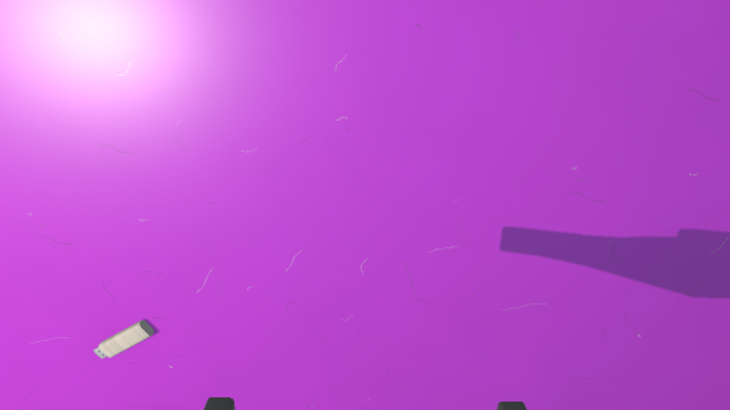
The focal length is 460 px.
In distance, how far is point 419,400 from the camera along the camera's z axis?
1.027ft

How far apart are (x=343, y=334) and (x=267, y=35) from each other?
0.18 m

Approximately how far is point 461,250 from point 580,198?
7.1cm

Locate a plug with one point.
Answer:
[124,340]

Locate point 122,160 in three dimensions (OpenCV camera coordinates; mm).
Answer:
(-130, -24, 248)

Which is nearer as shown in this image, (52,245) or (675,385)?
(52,245)

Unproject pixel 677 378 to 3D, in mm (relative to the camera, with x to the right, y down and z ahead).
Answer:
(207, 115, 304)

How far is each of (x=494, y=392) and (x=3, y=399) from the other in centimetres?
33.9

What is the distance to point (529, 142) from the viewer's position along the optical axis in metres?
0.24

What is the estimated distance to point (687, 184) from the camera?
9.91 inches

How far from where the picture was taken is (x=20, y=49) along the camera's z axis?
227 millimetres

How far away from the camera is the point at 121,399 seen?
31.5 centimetres

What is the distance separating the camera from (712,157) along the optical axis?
9.68 inches

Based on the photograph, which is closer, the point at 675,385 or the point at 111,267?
the point at 111,267

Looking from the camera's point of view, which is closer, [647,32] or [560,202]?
[647,32]

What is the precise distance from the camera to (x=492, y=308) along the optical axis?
0.28 meters

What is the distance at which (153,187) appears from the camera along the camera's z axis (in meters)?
0.25

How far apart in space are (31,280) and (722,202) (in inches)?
15.82
